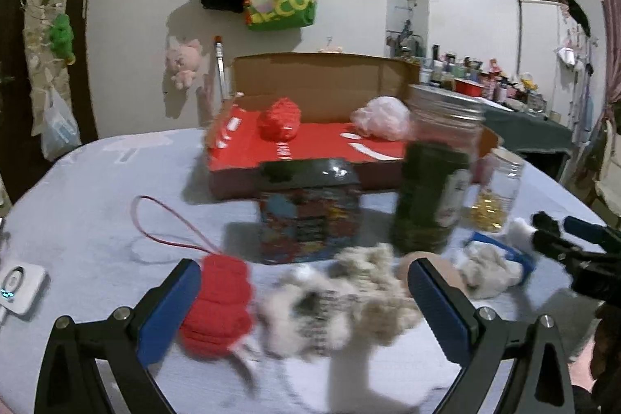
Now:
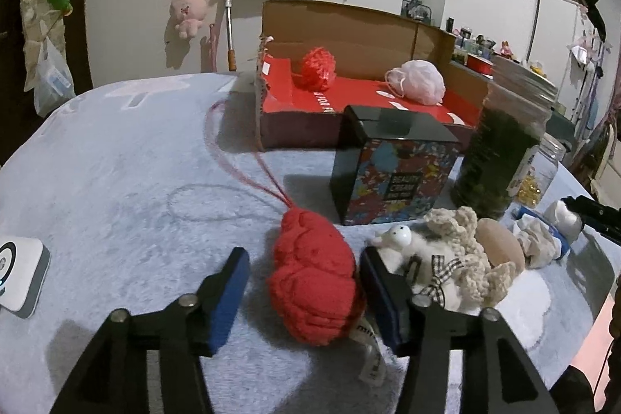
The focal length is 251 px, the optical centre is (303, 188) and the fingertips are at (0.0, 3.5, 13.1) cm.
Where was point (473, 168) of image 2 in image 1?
[400, 203]
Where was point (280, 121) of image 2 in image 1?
[222, 177]
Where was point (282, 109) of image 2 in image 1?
[224, 167]
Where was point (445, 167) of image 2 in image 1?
[349, 208]
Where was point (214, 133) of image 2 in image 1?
[181, 186]
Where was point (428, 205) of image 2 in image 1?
[349, 244]
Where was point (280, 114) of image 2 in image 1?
[223, 171]
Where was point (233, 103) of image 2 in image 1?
[202, 159]
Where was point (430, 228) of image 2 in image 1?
[342, 265]
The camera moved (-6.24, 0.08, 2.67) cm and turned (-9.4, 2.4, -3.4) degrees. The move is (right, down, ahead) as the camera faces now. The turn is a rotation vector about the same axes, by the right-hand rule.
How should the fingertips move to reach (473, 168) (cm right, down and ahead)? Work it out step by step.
Match in image 1: (400, 203)
Lens distortion: too large to triangulate
Depth ≈ 16.0 cm
Right of the camera ≈ 12.9 cm
Down from the camera ≈ -1.5 cm
Offset = (right, down, depth) - fingertips = (12.9, -1.5, 16.0) - (0.0, 3.5, 13.1) = (12.9, -5.0, 2.9) cm
Between the fingers? no
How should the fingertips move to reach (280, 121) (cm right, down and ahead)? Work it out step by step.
Match in image 1: (222, 177)
Lens distortion: small
Corrected for the turn = (222, 177) rotated by (9.4, -2.4, 3.4) degrees = (210, 129)
Shift in x = 210 - 280 = -70 px
Pixels from centre = 210 - 303 = -93 px
Depth = (focal length × move right - pixels from centre × move ahead) / shift = (251 × (-6.24) - (-93) × 2.67) / (-70) = (-1566.24 - (-248.31)) / (-70) = -1317.93 / (-70) = 18.8 cm
Right of the camera ≈ -1.8 cm
Down from the camera ≈ -5.2 cm
Offset = (right, down, depth) - fingertips = (-1.8, -5.2, 18.8) - (0.0, 3.5, 13.1) = (-1.8, -8.7, 5.7) cm
Between the fingers? no
